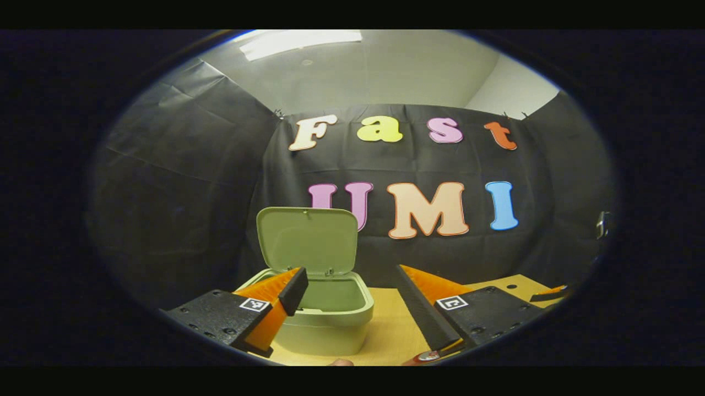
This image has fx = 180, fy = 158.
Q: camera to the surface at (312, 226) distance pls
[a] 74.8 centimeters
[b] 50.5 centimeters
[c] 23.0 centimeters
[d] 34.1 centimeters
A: d
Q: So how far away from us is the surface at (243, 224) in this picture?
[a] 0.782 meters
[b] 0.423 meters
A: a
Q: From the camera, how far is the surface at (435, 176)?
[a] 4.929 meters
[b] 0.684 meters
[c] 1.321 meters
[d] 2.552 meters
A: b
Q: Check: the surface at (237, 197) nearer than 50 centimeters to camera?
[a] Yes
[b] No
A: b
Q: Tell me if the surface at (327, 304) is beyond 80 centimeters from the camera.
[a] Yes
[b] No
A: b
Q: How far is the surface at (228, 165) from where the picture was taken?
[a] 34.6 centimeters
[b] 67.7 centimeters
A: b
